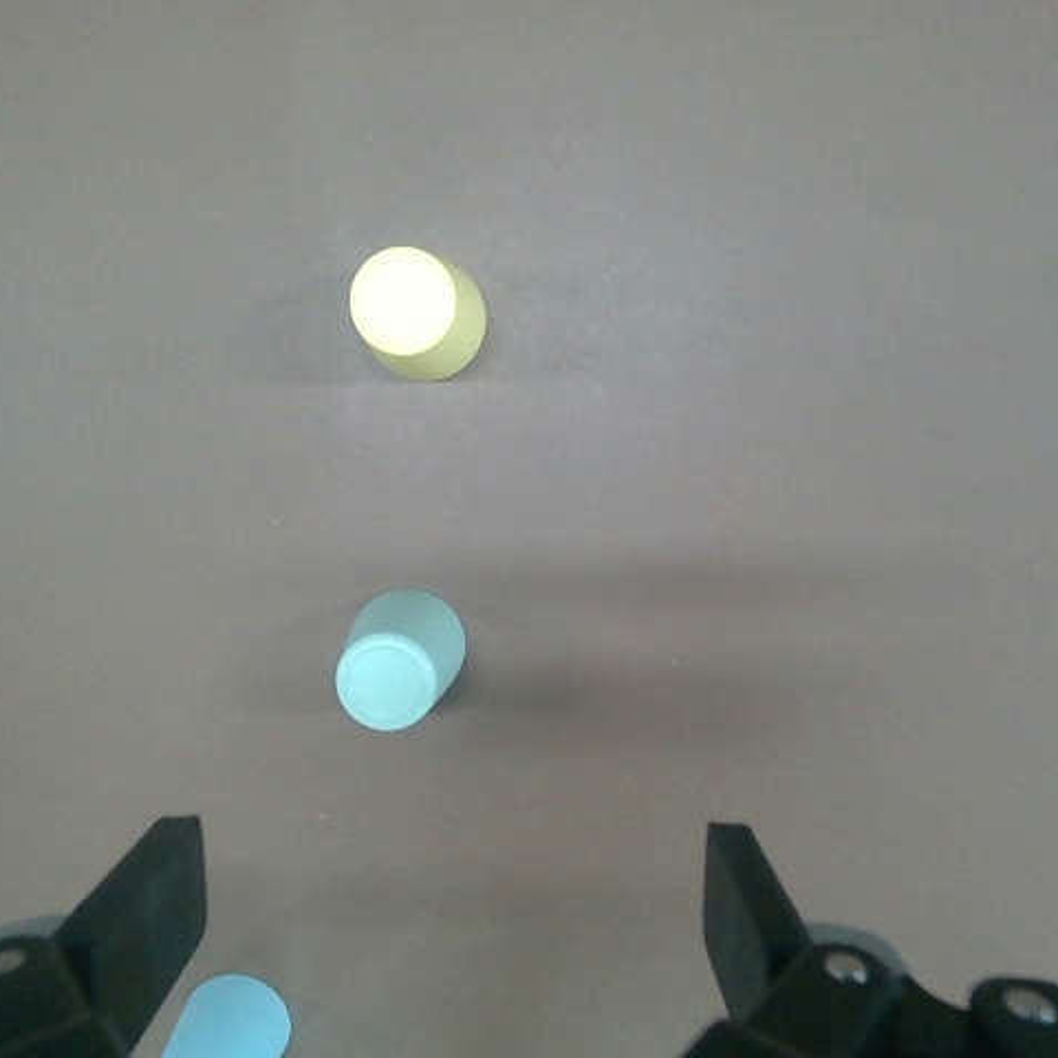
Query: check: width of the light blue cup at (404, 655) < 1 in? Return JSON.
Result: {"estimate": false}
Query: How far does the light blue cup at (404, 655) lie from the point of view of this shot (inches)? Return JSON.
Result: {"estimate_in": 19}
